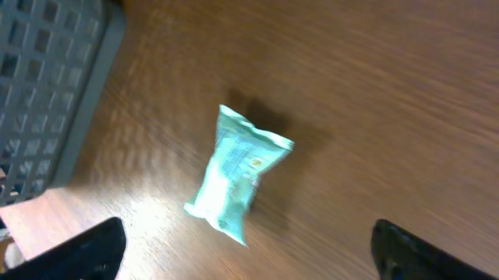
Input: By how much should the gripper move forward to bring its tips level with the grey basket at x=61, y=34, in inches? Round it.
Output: About 10 in
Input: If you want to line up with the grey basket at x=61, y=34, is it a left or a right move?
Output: Left
